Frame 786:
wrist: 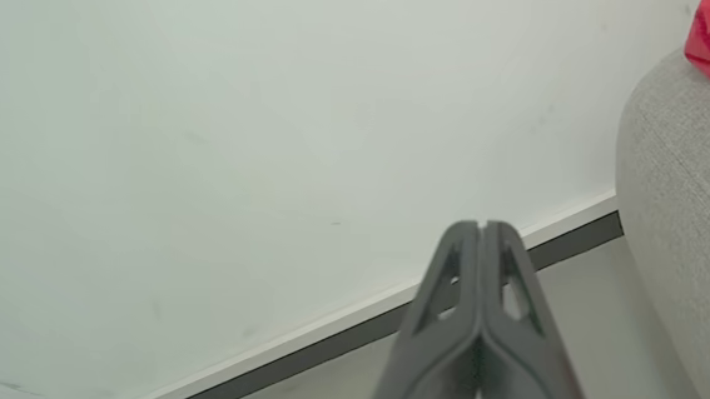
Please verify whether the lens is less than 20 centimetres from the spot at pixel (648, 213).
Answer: Nope
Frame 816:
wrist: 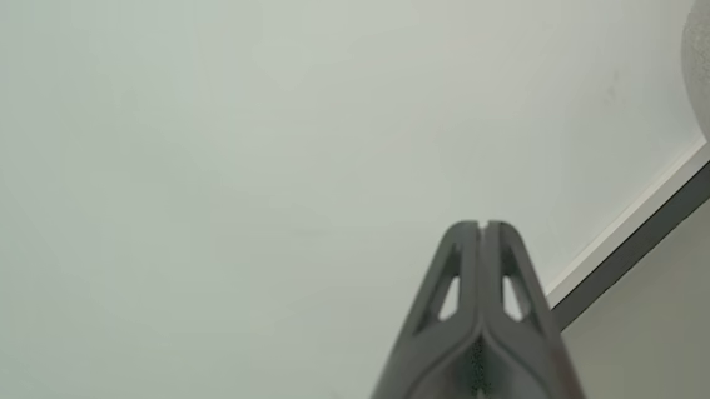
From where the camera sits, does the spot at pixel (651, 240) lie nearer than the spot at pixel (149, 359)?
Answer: Yep
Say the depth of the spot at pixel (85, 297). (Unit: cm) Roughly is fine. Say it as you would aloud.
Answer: Eighty-three centimetres
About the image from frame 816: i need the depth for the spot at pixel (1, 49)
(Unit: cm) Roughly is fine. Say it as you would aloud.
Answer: Sixty-eight centimetres
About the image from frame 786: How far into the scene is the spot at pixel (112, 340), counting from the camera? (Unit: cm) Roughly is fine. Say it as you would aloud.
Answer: Ninety-two centimetres
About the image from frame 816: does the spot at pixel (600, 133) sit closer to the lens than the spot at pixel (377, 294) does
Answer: Yep
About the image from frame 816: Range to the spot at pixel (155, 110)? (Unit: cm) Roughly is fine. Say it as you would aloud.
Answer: Seventy centimetres
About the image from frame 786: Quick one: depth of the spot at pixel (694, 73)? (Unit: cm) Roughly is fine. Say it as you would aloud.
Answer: Thirty-seven centimetres
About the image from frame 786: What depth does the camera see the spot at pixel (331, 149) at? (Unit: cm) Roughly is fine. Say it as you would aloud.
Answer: Seventy-four centimetres
